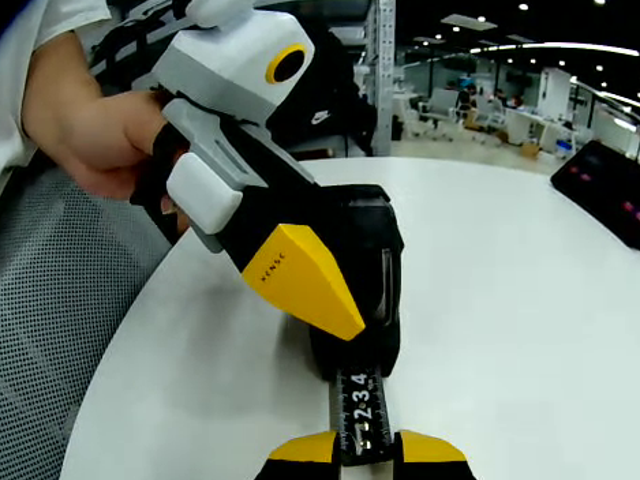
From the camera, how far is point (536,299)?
Approximately 0.184 m.
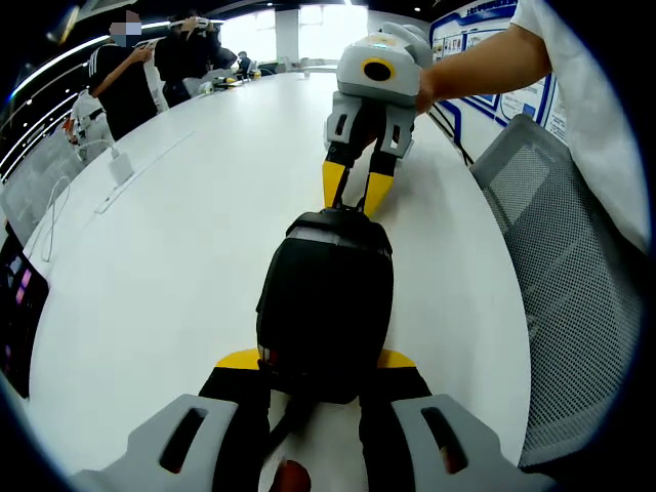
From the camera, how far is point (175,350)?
Approximately 0.117 m.
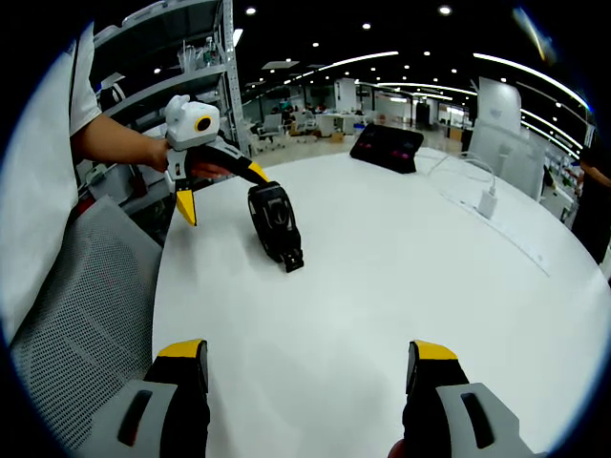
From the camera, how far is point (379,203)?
Approximately 0.363 m.
